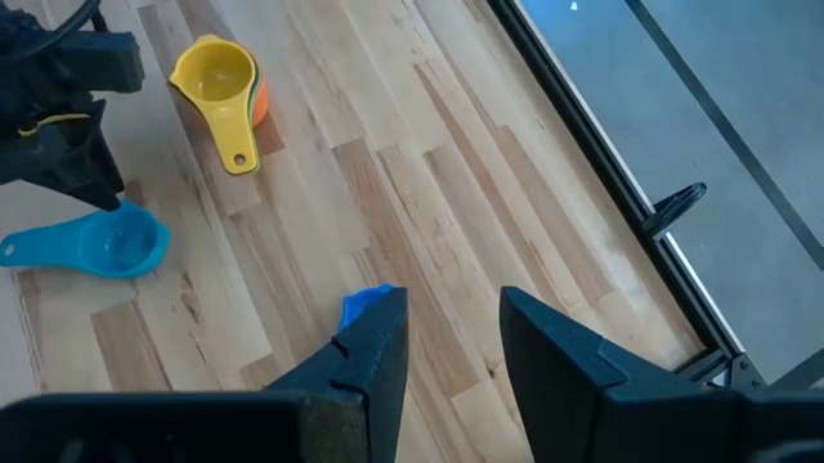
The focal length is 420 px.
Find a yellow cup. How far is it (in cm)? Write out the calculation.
Pixel: (222, 70)
Opposite edges: (203, 119), (263, 81)
Size in pixels = √((263 − 203)² + (119 − 81)²) = 71 px
Real size ≈ 6.8 cm
Distance from the camera = focal length × real size / size in pixels = 420 × 6.8 / 71 = 40.2 cm
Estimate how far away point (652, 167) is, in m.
1.539
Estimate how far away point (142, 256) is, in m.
0.384
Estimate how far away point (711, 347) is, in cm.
44.8
